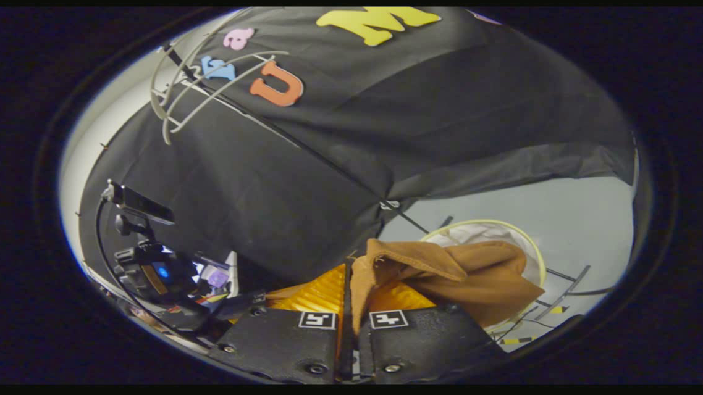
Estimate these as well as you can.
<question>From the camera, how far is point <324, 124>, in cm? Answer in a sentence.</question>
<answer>Point <324, 124> appears at a camera distance of 70.3 cm.</answer>
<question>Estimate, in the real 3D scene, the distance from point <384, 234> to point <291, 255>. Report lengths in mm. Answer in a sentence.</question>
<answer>The direct distance between point <384, 234> and point <291, 255> works out to 712 mm.</answer>
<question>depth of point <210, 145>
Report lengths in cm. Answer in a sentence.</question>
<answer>Point <210, 145> has a depth from the camera of 77.6 cm.</answer>
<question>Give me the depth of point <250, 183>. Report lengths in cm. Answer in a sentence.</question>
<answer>The range from the camera to point <250, 183> is 96.1 cm.</answer>
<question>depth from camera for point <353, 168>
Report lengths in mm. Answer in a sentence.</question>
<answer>The estimated depth of point <353, 168> from the camera is 872 mm.</answer>
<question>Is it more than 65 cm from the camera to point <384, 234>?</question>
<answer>yes</answer>
